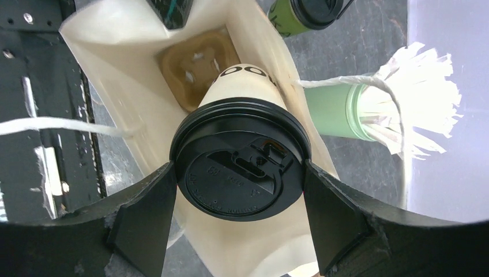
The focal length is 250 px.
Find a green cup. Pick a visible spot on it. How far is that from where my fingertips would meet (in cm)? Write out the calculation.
Where the fingertips would meet: pixel (240, 167), depth ≈ 15.0 cm
Green cup: pixel (331, 99), depth ≈ 41.6 cm
Ahead = object depth − fingertip depth = 41.6 − 15.0 = 26.6 cm
Right of the fingertips ≈ 15.0 cm
Down from the fingertips ≈ -8.3 cm
Straight-line distance = √(ahead² + right² + down²) = √(26.6² + 15.0² + (-8.3)²) = 31.6 cm
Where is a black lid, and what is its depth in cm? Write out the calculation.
Location: (240, 151)
Edge pixels: (172, 144), (304, 172)
Size in pixels = √((304 − 172)² + (172 − 144)²) = 135 px
Actual size ≈ 7.7 cm
Depth = focal length × actual size ÷ size in pixels = 250 × 7.7 ÷ 135 = 14.3 cm
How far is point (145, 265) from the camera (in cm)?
9.5
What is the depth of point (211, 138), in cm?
13.1
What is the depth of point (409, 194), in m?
0.689
